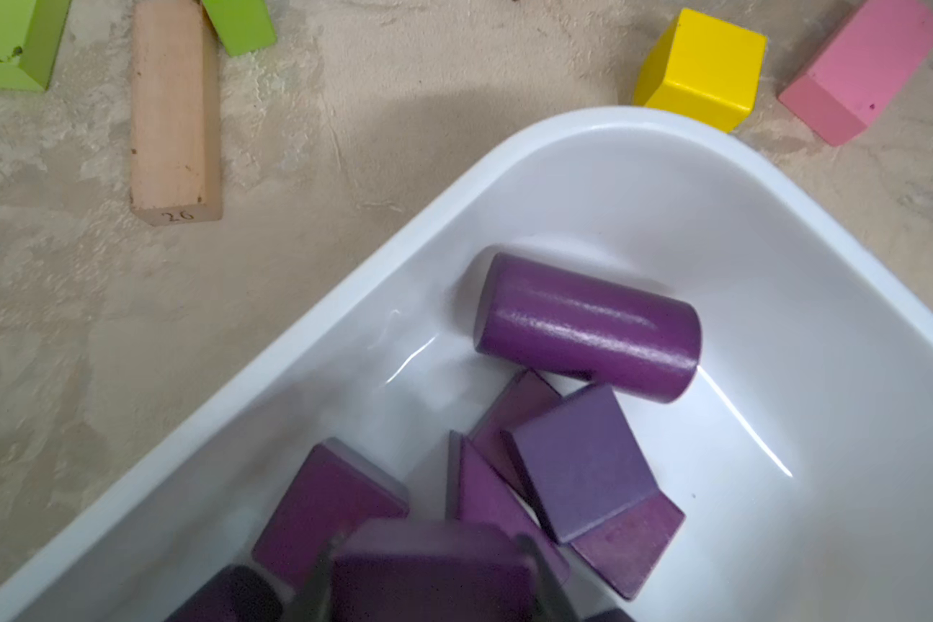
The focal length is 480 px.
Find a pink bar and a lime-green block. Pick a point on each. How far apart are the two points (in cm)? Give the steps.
Pink bar: pixel (869, 58), depth ≈ 17.9 cm
Lime-green block: pixel (9, 3), depth ≈ 16.6 cm
Gap across the image ≈ 30.7 cm
Depth gap = 17.9 - 16.6 = 1.3 cm
Total distance = √(gap across the image² + depth gap²) = √(30.7² + 1.3²) = 30.7 cm
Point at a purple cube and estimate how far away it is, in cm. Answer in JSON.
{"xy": [432, 584], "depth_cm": 6.9}
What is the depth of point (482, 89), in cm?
18.4
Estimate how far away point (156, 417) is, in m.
0.151
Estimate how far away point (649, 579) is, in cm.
14.8
